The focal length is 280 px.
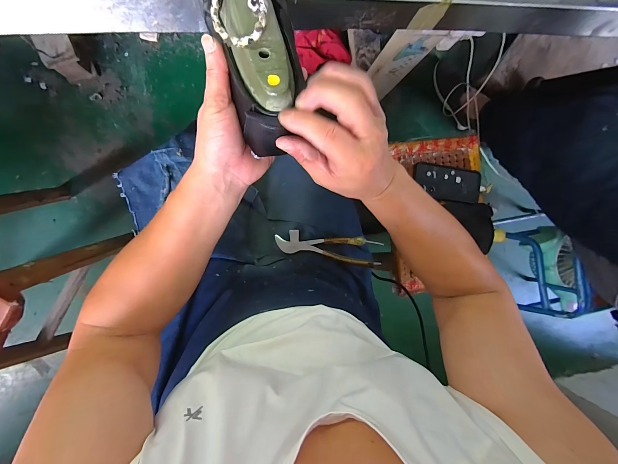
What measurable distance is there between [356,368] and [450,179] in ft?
1.75

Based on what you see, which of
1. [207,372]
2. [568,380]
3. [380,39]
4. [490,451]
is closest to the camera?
[490,451]

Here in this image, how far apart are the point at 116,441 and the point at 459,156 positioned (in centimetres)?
77.3

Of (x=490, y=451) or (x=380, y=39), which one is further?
(x=380, y=39)

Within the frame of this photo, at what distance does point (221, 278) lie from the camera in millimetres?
483

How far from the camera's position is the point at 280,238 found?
53.9 centimetres

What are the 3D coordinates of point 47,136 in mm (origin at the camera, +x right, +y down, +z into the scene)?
(-883, -322, 946)

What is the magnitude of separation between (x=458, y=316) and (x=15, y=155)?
1.35 m

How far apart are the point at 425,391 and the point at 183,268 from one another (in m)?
0.28

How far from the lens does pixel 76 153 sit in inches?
37.79

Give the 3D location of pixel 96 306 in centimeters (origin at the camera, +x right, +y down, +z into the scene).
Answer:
(-22.0, 7.7, 29.0)

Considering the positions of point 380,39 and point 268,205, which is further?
point 380,39

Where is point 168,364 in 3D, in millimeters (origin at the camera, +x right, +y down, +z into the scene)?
(-207, 196, 412)

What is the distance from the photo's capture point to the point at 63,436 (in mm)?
195

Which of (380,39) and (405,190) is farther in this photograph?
(380,39)

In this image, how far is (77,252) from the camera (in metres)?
0.72

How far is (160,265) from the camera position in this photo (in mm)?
293

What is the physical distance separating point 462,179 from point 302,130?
0.58 m

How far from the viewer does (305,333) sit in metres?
0.34

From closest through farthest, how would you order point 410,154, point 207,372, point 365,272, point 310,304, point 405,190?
1. point 207,372
2. point 405,190
3. point 310,304
4. point 365,272
5. point 410,154

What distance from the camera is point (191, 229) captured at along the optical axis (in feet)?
0.98

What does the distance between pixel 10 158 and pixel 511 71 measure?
1885 millimetres

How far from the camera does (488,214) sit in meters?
0.69
